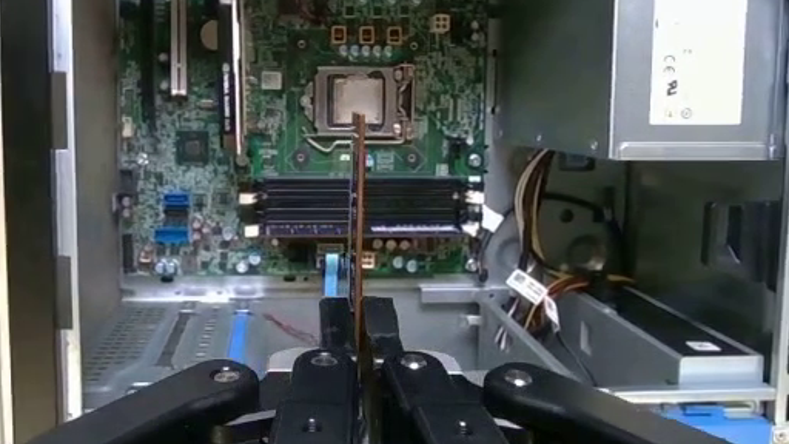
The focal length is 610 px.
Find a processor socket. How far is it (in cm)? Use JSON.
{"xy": [342, 90], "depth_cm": 40.1}
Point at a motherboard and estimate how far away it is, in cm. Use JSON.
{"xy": [325, 31], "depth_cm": 40.3}
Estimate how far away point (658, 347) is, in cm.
29.5
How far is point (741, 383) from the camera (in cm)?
28.1
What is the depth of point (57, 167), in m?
0.253
